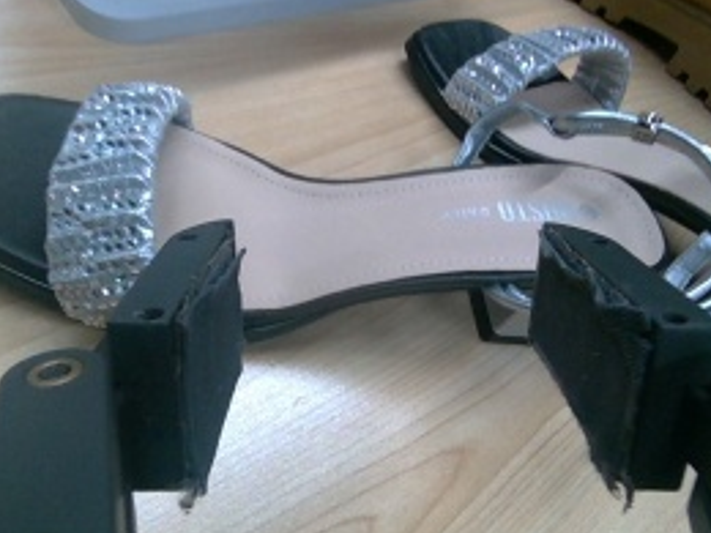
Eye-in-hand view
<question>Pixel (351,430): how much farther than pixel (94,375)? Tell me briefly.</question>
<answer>Looks like 4.6 in.</answer>
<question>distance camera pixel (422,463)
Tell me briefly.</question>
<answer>Roughly 7.5 in.</answer>
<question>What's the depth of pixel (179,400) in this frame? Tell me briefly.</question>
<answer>Close to 3.0 in.</answer>
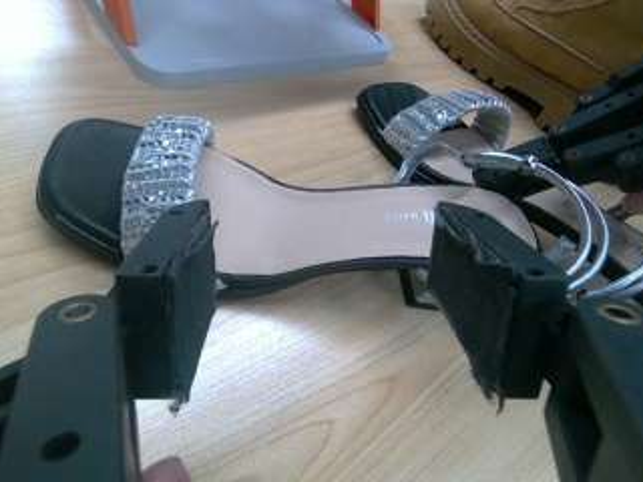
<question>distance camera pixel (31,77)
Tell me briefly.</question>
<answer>Roughly 9.5 in.</answer>
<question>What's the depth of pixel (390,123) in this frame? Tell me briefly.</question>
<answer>Close to 11.8 in.</answer>
